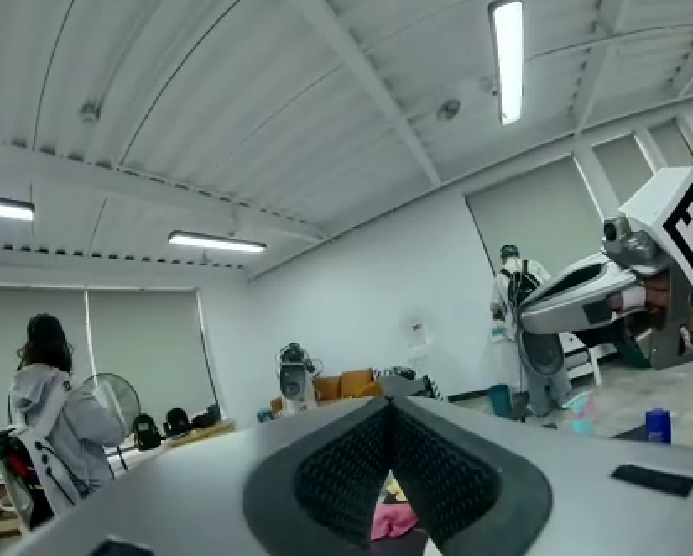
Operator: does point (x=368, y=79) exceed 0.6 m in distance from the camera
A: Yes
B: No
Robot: A
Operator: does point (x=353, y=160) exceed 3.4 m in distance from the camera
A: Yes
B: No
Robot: B
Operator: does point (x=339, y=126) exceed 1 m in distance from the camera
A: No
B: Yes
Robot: B
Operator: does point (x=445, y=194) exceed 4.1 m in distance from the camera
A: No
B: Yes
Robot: A
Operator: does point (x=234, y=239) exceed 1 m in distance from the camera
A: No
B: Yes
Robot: B
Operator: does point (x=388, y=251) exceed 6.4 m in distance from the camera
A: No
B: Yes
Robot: A
